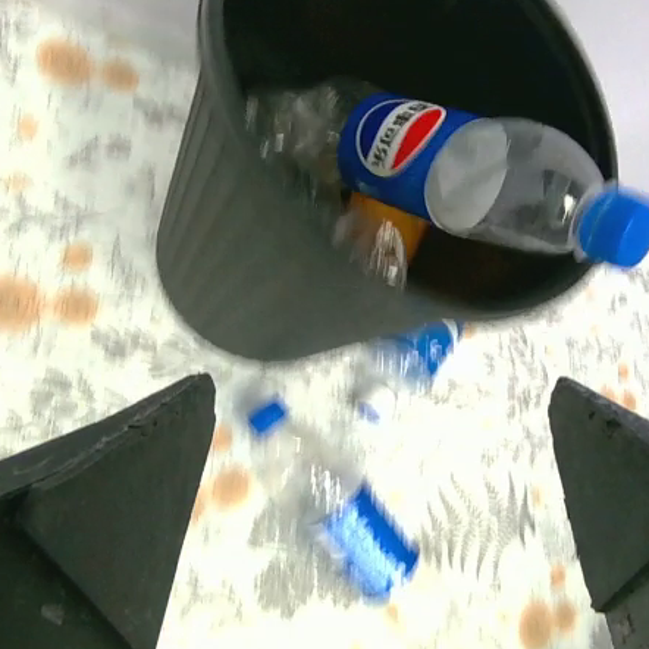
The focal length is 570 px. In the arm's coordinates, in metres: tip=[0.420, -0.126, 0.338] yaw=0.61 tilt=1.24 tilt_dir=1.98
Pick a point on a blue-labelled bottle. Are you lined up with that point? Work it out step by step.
Blue-labelled bottle: at (511, 184)
Spot straight below the gripper: (151, 460)
Offset right in the image ~ 0.077 m
Offset up in the image ~ 0.098 m
Image right, in the arm's axes = (cos(yaw), sin(yaw)) = (cos(0.61), sin(0.61)) = (0.820, 0.573)
Image up, in the arm's axes = (-sin(yaw), cos(yaw)) = (-0.573, 0.820)
Move = offset right * image right + offset up * image up = 0.077 * (0.820, 0.573) + 0.098 * (-0.573, 0.820) = (0.007, 0.124) m
New position = tip + move = (0.420, -0.126) + (0.007, 0.124) = (0.427, -0.002) m
Distance to move = sqrt(0.007**2 + 0.124**2) = 0.124 m
Lined up (within 0.02 m)? 0.124 >= 0.02, so no
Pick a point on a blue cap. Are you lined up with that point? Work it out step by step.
Blue cap: at (620, 225)
Spot straight below the gripper: (151, 460)
Offset right in the image ~ 0.103 m
Offset up in the image ~ 0.073 m
Image right, in the arm's axes = (cos(yaw), sin(yaw)) = (cos(0.61), sin(0.61)) = (0.820, 0.573)
Image up, in the arm's axes = (-sin(yaw), cos(yaw)) = (-0.573, 0.820)
Move = offset right * image right + offset up * image up = 0.103 * (0.820, 0.573) + 0.073 * (-0.573, 0.820) = (0.043, 0.119) m
New position = tip + move = (0.420, -0.126) + (0.043, 0.119) = (0.463, -0.007) m
Distance to move = sqrt(0.043**2 + 0.119**2) = 0.127 m
Lined up (within 0.02 m)? 0.127 >= 0.02, so no
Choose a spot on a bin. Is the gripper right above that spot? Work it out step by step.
Bin: at (452, 31)
Spot straight below the gripper: (151, 460)
Offset right in the image ~ 0.111 m
Offset up in the image ~ 0.264 m
Image right, in the arm's axes = (cos(yaw), sin(yaw)) = (cos(0.61), sin(0.61)) = (0.820, 0.573)
Image up, in the arm's axes = (-sin(yaw), cos(yaw)) = (-0.573, 0.820)
Move = offset right * image right + offset up * image up = 0.111 * (0.820, 0.573) + 0.264 * (-0.573, 0.820) = (-0.060, 0.280) m
New position = tip + move = (0.420, -0.126) + (-0.060, 0.280) = (0.360, 0.154) m
Distance to move = sqrt((-0.060)**2 + 0.280**2) = 0.286 m
Lined up (within 0.02 m)? 0.286 >= 0.02, so no
